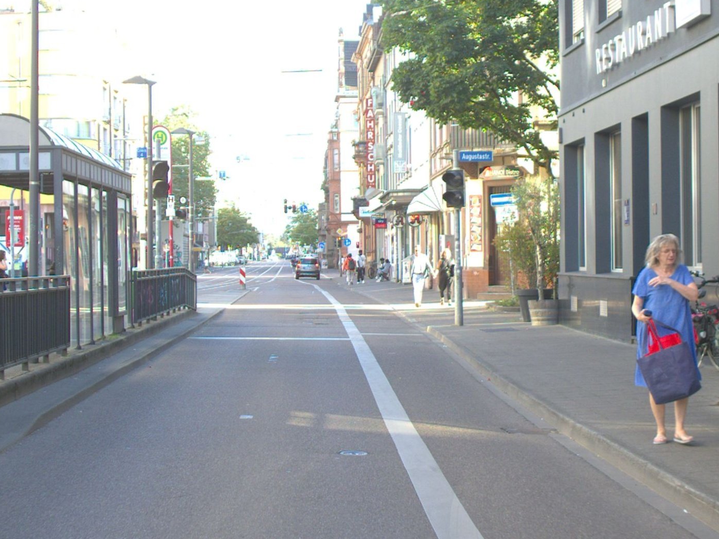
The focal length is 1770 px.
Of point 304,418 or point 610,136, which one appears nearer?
point 304,418

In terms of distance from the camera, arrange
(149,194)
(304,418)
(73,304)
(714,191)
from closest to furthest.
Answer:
(304,418) → (73,304) → (714,191) → (149,194)

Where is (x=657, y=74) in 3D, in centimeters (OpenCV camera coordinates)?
(429, -279, 2570)

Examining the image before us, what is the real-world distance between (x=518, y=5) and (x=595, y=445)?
95.4 feet

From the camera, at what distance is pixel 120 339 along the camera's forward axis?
25.0 m

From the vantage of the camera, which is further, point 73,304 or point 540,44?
point 540,44

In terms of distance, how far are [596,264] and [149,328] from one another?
8.60 m

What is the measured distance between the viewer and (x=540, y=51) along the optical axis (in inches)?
1892

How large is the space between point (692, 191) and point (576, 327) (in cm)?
640

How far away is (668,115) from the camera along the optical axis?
25053 mm

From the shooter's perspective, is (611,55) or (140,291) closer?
(140,291)

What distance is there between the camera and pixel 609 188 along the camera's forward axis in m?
30.0

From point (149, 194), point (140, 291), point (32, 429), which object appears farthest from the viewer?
point (149, 194)

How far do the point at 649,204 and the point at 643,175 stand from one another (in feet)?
1.61

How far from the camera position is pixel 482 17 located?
45.5 m

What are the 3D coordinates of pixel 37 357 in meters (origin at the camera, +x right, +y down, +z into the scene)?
(-3.21, 0.88, 17.57)

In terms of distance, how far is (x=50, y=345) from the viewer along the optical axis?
1835 cm

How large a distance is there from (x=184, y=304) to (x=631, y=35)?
1150 centimetres

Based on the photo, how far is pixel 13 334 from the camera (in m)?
16.3

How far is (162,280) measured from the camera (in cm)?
3049

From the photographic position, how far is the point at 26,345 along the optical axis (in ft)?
55.4

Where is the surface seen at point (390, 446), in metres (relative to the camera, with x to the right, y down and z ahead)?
(0.25, 1.42, 14.32)

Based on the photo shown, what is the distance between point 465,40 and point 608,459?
95.5 ft
